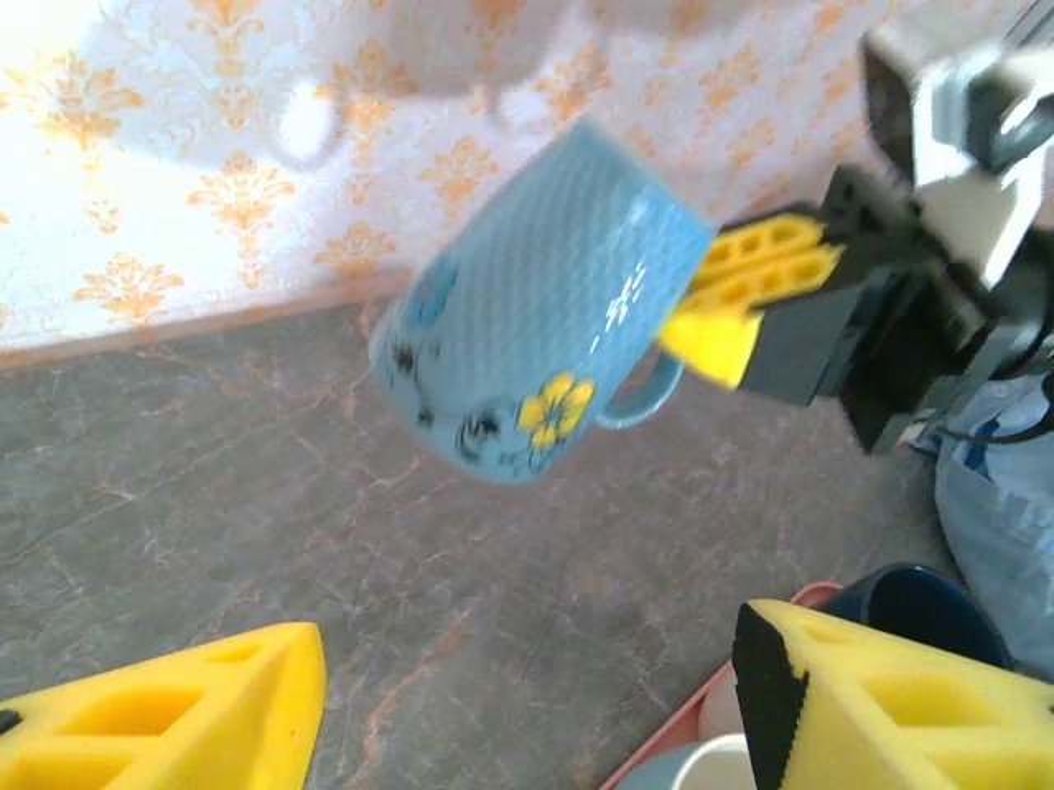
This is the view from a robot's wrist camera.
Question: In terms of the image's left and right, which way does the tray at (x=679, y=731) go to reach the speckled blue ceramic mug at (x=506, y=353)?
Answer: left

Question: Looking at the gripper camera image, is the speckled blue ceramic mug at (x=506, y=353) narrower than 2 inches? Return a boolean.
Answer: false

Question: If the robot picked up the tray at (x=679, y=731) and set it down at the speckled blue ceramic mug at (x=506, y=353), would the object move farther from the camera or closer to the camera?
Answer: closer

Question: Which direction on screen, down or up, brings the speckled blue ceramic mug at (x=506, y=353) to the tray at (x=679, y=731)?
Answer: down

